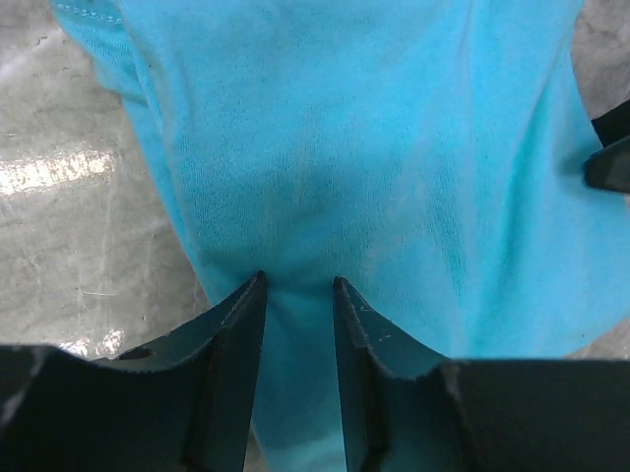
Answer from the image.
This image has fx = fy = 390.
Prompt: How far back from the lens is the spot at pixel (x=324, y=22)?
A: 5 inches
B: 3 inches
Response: A

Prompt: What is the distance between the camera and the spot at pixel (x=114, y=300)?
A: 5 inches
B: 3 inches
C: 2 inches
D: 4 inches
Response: A

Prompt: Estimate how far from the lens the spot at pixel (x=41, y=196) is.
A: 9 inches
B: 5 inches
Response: B

